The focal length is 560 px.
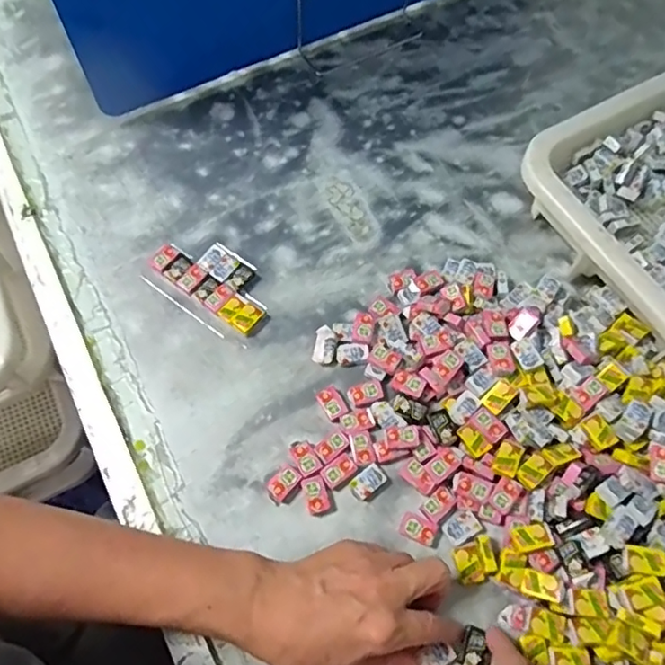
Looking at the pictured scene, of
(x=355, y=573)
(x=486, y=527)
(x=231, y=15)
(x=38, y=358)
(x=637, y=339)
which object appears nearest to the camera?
(x=355, y=573)

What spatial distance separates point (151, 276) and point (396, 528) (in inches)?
12.22

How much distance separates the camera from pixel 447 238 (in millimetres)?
546

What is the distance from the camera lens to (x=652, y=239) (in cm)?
50.4

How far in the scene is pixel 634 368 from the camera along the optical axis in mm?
456

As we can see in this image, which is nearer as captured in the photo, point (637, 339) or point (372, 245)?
point (637, 339)

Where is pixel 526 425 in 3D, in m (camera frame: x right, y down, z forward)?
(0.149, 0.071, 0.432)

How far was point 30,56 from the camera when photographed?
2.163ft

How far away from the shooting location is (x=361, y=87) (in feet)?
2.083

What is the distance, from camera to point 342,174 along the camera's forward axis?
1.906 ft

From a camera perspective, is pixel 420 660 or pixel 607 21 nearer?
pixel 420 660

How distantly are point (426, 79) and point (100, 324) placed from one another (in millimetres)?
450

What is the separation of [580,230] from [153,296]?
382mm

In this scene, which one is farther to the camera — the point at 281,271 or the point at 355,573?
the point at 281,271

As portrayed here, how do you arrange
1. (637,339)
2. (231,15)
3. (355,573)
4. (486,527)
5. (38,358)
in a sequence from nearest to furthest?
(355,573)
(486,527)
(637,339)
(38,358)
(231,15)

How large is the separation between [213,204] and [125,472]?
270 mm

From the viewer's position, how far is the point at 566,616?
38.6cm

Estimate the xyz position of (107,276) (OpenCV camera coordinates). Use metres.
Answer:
(-0.212, -0.053, 0.530)

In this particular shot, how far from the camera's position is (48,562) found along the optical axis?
31.3 cm

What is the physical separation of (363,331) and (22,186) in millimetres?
387

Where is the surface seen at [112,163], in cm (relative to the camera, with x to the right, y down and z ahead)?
(-23.0, -17.7, 58.8)

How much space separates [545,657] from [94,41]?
64.3 cm

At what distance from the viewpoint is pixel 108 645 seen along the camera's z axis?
0.380 meters
